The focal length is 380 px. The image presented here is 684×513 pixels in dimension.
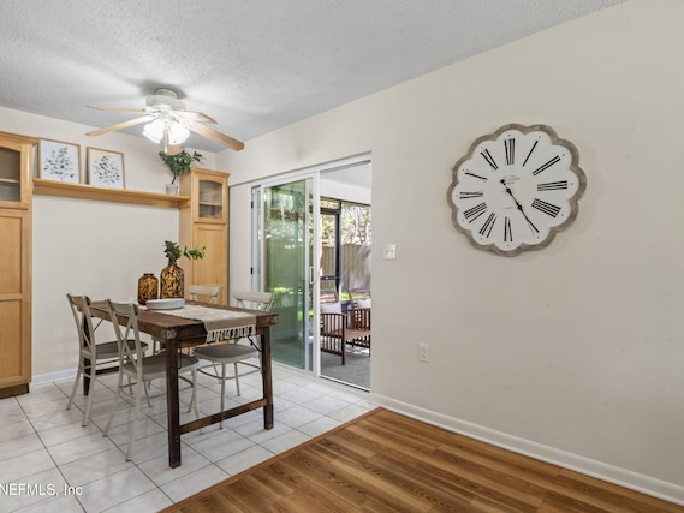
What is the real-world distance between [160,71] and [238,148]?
0.73 m

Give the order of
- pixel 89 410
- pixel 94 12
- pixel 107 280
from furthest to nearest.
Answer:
1. pixel 107 280
2. pixel 89 410
3. pixel 94 12

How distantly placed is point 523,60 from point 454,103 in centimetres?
46

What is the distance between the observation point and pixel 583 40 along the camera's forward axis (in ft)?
7.07

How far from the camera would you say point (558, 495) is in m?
1.92

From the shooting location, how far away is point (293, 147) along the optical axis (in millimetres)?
3807

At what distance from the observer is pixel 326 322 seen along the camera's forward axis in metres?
4.54

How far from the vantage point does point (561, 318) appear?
7.27ft

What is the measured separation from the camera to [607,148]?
2.08 metres

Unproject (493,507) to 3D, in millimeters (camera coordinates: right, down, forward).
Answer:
(715, 1189, 1822)

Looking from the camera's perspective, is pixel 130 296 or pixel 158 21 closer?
pixel 158 21

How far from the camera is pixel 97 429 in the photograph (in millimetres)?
2555

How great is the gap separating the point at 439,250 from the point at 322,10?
165 centimetres

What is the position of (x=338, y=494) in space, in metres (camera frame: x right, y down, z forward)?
(-0.02, 1.19, 1.92)

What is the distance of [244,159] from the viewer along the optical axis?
4.42 metres

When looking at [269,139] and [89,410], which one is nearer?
[89,410]

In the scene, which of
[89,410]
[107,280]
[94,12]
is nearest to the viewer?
[94,12]

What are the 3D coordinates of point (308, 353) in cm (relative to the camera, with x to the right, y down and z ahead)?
(-34, 97, 381)

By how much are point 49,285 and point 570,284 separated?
14.3 ft

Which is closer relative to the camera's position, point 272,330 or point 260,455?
point 260,455

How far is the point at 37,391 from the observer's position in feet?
10.9

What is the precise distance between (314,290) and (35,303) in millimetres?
2627

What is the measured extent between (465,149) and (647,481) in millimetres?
2077
